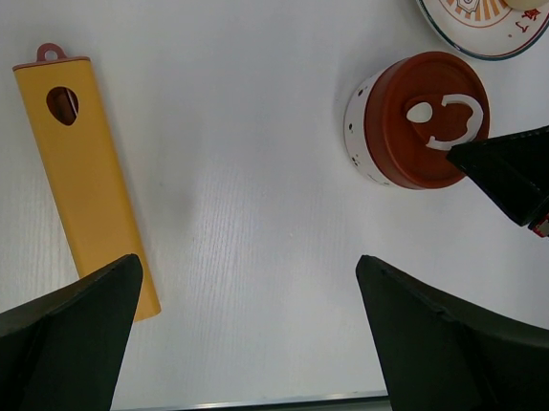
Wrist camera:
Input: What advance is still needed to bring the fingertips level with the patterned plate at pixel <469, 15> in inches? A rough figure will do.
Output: 13
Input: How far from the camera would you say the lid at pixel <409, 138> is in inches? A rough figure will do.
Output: 12
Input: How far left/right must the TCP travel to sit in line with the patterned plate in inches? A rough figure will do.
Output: right 9
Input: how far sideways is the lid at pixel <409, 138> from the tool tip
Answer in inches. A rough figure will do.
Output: right 5
